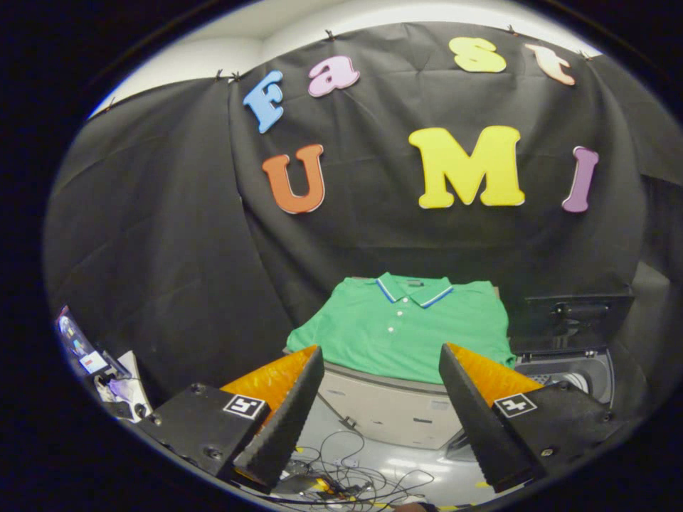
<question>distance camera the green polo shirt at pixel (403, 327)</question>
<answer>14.6 inches</answer>
